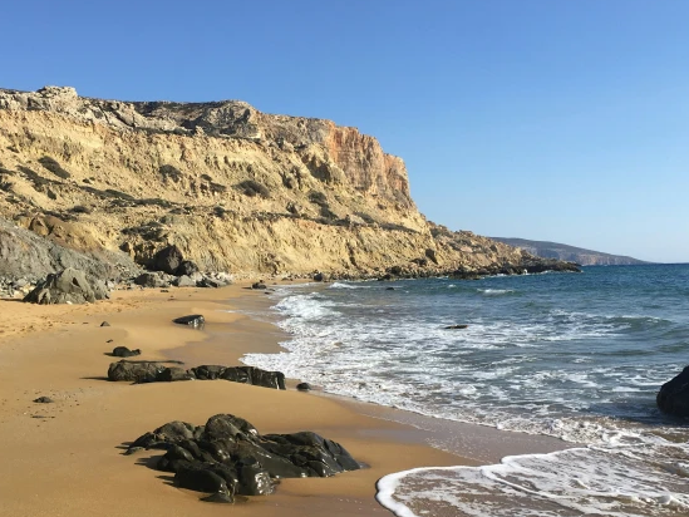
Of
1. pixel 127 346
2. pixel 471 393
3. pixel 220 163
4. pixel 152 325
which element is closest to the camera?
pixel 471 393

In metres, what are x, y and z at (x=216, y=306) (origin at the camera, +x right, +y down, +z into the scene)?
(-4.86, 1.83, 23.20)

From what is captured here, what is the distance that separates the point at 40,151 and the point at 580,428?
164 ft

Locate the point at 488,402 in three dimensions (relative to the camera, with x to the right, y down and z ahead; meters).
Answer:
(2.15, 2.15, 9.31)

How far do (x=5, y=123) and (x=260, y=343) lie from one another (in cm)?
4308

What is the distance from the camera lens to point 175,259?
123ft

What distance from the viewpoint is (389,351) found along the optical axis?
13.9 m

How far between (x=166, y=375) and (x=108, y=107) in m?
64.7

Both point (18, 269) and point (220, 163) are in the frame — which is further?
point (220, 163)

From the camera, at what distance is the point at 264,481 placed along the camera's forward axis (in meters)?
5.12

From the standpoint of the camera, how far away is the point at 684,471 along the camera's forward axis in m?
6.29

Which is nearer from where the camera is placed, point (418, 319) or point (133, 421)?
point (133, 421)

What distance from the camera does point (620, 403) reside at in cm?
925

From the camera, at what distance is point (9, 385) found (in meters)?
8.22

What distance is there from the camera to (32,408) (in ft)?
23.6

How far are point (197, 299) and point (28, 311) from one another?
9.92m

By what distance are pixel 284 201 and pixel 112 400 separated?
59951 mm

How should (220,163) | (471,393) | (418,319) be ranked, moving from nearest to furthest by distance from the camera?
(471,393)
(418,319)
(220,163)

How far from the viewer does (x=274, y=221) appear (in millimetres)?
55788

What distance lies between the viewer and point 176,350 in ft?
42.0

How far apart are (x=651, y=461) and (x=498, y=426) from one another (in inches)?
74.8

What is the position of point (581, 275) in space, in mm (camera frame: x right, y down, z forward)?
(26512, 1969, 71247)

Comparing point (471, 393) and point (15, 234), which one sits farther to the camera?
point (15, 234)
